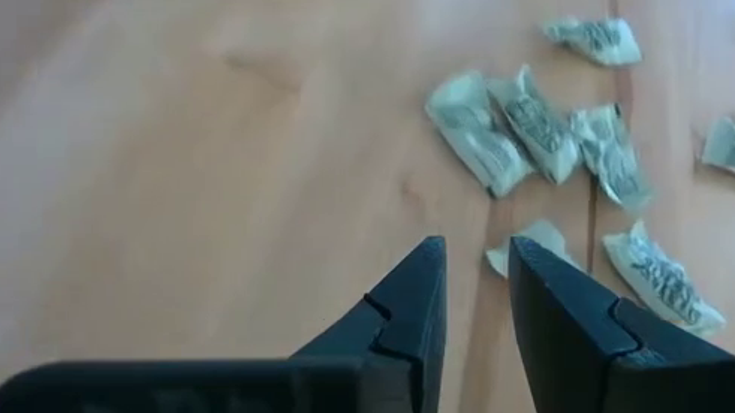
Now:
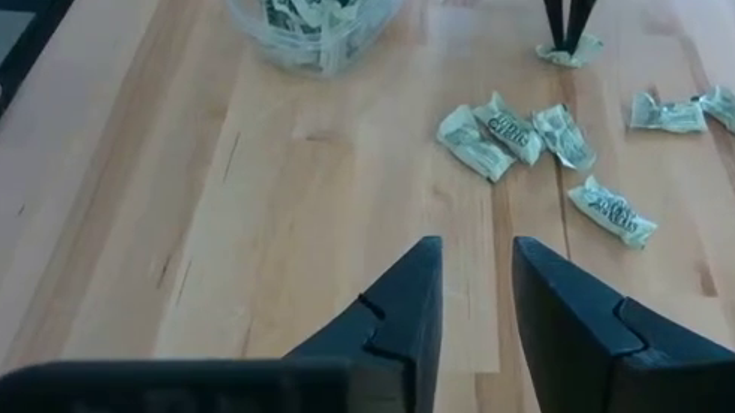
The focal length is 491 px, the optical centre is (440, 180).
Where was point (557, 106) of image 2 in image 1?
[607, 107]
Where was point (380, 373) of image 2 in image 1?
on the gripper
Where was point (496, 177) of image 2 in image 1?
[501, 189]
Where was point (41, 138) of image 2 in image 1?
out of view
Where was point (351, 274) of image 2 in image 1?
[227, 297]
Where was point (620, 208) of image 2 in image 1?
[679, 283]
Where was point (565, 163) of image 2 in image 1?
[607, 193]
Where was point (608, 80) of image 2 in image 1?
[679, 90]
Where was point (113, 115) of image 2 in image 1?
out of view
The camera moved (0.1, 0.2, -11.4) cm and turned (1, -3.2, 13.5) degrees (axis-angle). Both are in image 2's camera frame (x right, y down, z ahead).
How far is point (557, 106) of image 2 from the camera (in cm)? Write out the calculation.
Same point in image 1: (607, 107)
Lens distortion: small
With the camera's turn undone = (607, 107) rotated by (-1, 3.2, -13.5) degrees = (616, 74)
Parallax in x = 616 - 557 = 59 px
Pixels from centre = 616 - 440 = 176 px
Depth = (focal length * move right - pixels from centre * move ahead) / parallax = (491 * 0.1 - 176 * (-11.4)) / 59 = (49.1 - (-2006.4)) / 59 = 2055.5 / 59 = 34.8 cm
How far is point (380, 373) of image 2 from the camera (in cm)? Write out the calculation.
Same point in image 1: it moves with the camera, so can't triangulate
Depth ~ 4.4 cm
